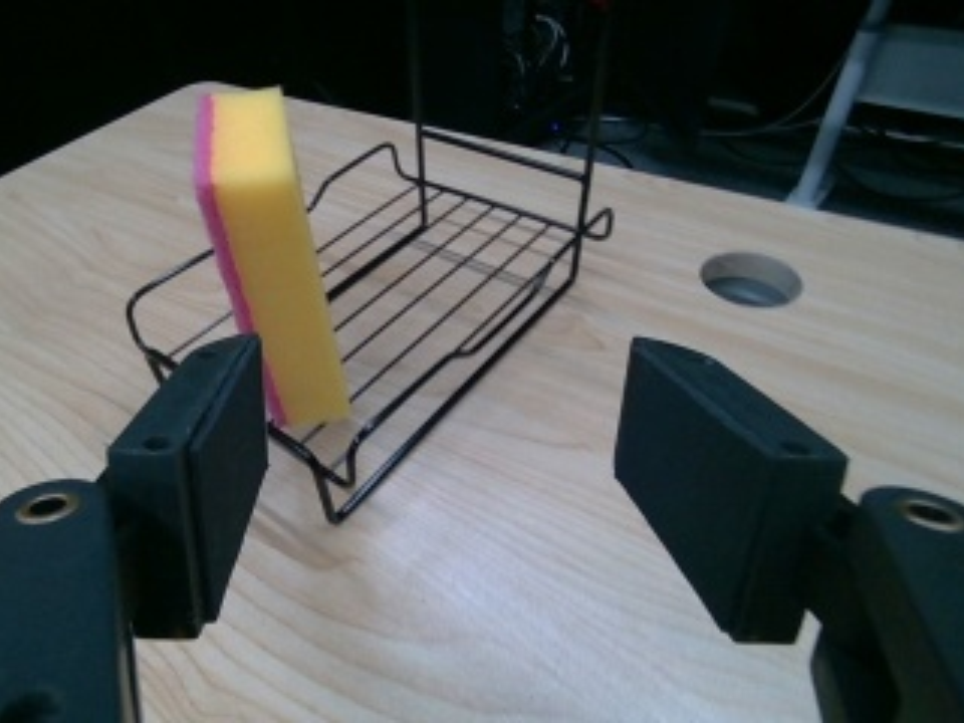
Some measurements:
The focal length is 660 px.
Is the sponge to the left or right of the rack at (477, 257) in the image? left
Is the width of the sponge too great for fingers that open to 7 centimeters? Nope
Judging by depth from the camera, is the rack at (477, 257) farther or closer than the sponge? farther
